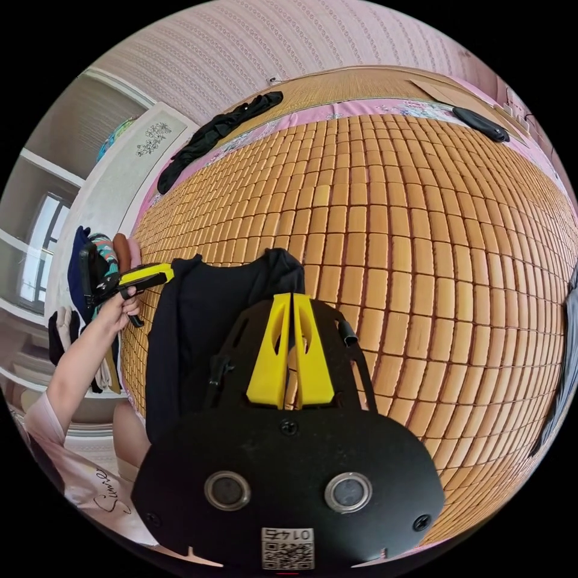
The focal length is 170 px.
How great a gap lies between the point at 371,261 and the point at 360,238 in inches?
1.08

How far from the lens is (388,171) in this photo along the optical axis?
154 mm

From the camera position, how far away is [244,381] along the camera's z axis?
0.062 metres

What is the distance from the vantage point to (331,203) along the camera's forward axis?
17.7cm

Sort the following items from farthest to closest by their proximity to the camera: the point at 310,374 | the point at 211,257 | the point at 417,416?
the point at 211,257 → the point at 417,416 → the point at 310,374

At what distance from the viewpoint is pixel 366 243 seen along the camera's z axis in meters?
0.151

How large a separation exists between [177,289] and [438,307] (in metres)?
0.362

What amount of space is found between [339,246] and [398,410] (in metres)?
0.164

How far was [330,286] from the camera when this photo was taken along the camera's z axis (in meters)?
0.158

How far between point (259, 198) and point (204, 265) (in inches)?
5.45

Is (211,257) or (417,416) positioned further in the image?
(211,257)

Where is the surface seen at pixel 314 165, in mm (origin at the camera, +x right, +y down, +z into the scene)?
(36, -190, 204)

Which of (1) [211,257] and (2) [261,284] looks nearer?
(2) [261,284]

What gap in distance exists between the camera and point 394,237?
0.140m

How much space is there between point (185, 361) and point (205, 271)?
0.149m

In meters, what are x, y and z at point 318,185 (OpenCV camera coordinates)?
(0.036, -0.142, 0.191)

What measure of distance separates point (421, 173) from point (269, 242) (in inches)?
8.41

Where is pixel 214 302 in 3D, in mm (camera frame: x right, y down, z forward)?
(-108, 10, 225)

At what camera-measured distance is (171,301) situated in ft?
0.849

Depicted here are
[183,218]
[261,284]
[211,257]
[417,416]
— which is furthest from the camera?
[183,218]

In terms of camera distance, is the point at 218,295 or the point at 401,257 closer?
the point at 401,257

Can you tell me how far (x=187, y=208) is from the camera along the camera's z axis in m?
0.361

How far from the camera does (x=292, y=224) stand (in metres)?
0.196
